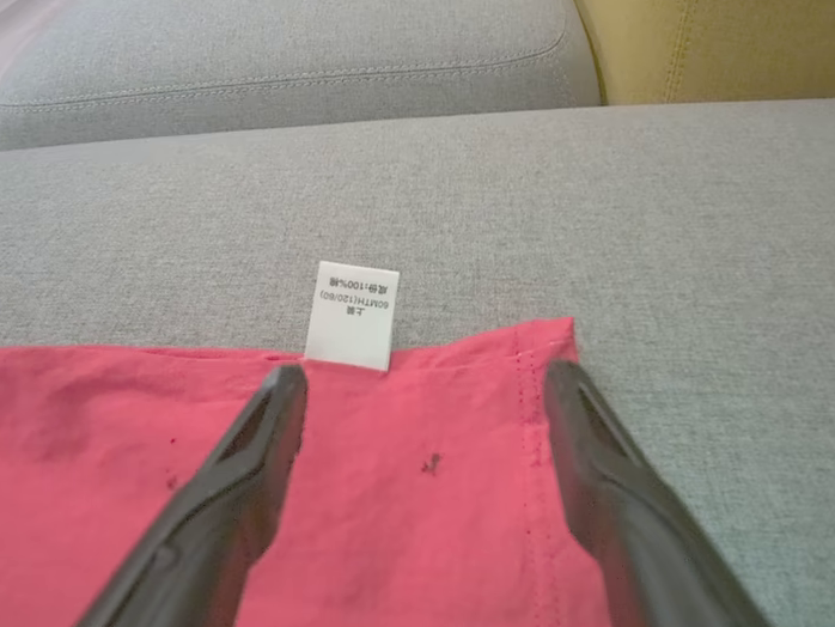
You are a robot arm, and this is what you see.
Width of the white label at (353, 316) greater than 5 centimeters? No.
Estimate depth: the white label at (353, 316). 19.7 centimeters.
